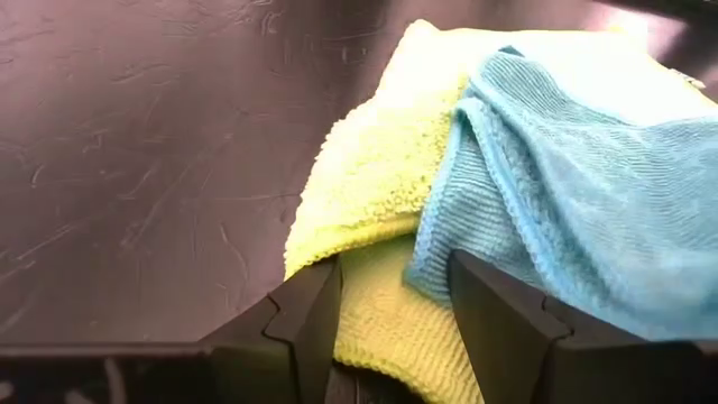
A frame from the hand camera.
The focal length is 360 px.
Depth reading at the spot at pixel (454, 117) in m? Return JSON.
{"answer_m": 0.116}
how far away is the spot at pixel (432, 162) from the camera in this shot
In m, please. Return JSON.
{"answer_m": 0.109}
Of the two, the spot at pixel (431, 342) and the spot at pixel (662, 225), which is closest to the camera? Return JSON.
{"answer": "spot at pixel (431, 342)"}
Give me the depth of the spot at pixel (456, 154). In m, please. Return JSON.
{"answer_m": 0.109}
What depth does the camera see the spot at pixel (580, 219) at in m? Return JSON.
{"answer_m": 0.108}
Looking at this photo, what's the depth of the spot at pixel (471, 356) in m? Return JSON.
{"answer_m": 0.089}
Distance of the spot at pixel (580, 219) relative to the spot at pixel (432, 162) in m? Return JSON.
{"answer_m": 0.047}
